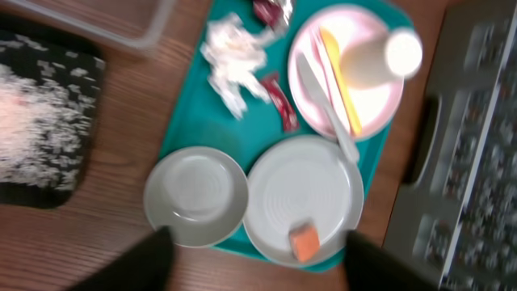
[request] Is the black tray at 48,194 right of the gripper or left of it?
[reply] left
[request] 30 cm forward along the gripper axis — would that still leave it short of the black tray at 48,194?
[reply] no
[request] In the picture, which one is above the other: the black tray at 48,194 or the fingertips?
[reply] the black tray at 48,194
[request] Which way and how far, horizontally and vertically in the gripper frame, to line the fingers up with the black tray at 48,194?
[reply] left: 25.0 cm, then down: 11.5 cm
